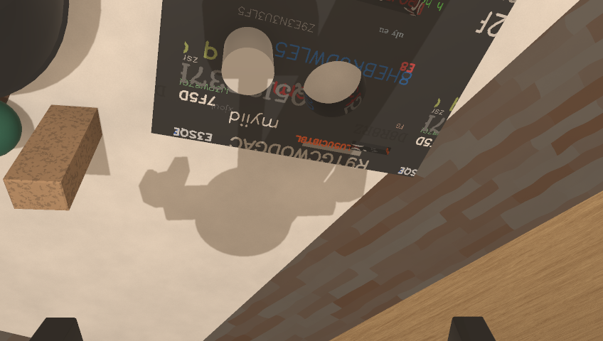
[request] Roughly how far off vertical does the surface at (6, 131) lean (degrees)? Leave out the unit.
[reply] 27
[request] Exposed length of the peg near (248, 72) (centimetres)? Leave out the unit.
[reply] 2.8
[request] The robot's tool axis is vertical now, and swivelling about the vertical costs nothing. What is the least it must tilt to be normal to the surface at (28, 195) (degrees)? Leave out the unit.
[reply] 0
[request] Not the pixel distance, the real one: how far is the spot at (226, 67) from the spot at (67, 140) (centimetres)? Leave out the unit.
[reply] 11.4
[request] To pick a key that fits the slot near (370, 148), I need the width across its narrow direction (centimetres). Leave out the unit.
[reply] 0.7
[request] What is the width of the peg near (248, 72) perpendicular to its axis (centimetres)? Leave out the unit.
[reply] 2.9
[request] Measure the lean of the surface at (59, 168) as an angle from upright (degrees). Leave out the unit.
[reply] 0
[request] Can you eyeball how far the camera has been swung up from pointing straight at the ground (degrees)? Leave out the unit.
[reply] 41
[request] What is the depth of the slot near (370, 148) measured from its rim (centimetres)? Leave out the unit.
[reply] 0.6
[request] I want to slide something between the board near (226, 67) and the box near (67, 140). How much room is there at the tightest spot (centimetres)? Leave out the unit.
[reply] 3.8
